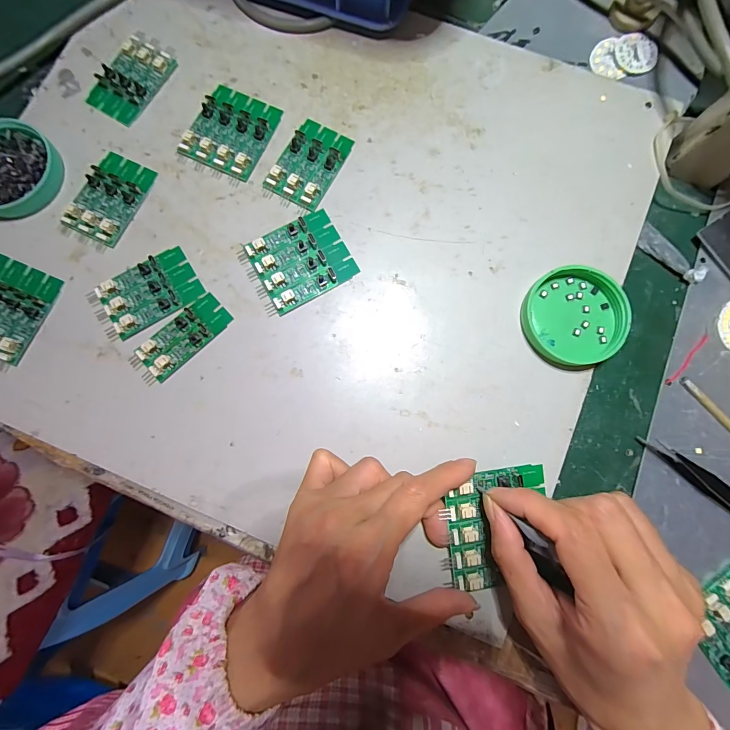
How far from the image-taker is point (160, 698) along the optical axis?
0.16 metres

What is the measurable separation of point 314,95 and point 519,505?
30.9 cm

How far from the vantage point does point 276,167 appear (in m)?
0.25

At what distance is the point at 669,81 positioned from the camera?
26.2 cm

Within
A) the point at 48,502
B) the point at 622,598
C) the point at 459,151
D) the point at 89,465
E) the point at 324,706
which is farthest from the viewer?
the point at 48,502

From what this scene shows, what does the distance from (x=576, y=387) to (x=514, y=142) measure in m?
0.18

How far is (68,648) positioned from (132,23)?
115.0cm

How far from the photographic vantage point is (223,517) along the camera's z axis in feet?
0.72

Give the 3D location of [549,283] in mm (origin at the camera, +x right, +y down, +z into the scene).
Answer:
(125, -55, 239)

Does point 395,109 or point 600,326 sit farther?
point 395,109

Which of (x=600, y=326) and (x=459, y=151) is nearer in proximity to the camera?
(x=600, y=326)

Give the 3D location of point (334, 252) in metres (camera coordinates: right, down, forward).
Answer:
(-0.021, -0.078, 0.244)

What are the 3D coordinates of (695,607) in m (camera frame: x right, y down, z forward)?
(0.141, 0.104, 0.151)

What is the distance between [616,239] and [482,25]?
201 millimetres

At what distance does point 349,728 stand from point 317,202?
0.41 meters

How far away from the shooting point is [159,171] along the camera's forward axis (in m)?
0.25

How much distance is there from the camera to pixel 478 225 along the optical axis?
249 mm

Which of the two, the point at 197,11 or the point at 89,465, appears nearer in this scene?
the point at 89,465

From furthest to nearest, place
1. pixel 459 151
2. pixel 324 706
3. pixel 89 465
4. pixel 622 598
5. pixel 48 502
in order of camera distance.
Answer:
pixel 48 502 > pixel 324 706 > pixel 459 151 > pixel 89 465 > pixel 622 598

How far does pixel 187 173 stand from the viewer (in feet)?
0.83

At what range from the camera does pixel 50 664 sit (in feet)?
2.52

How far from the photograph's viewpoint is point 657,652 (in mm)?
135

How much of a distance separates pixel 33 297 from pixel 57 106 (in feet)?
0.49
